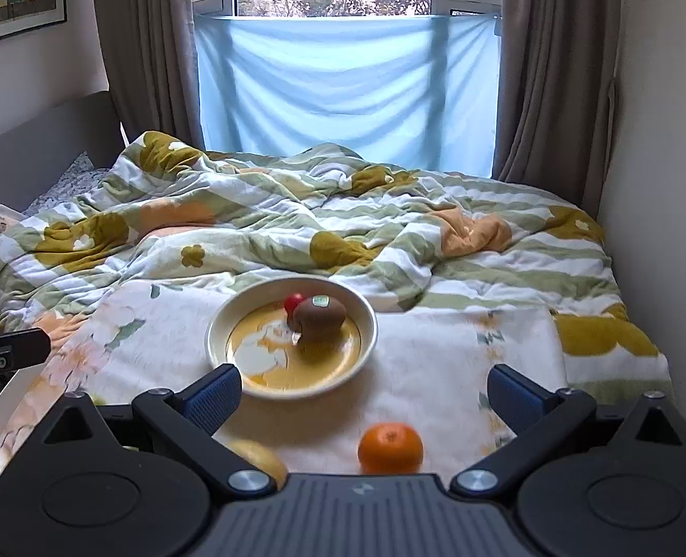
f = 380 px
depth of the floral cloth @ (461, 352)
Answer:
42.9 cm
I'm wondering how far the bowl @ (367, 321) is from the point at (391, 128).
Answer:
124.2 cm
Work out how far the mandarin-like orange @ (390, 448) is from the camera's viewpoint.
Answer:
29.4 cm
Check the photo: how much farther is the point at (391, 128) than the bowl @ (367, 321)?
Answer:
104.3 cm
Give me the range from the camera to the point at (361, 433).
Answer:
35.1 cm
The point at (184, 126) — depth?
Answer:
148.1 cm
Of the two, the point at (271, 166) and the point at (229, 204), which one is farther back?
Answer:
The point at (271, 166)
Identify whichever of the point at (361, 291) and the point at (343, 71) lies farther from the camera.
Answer:
The point at (343, 71)
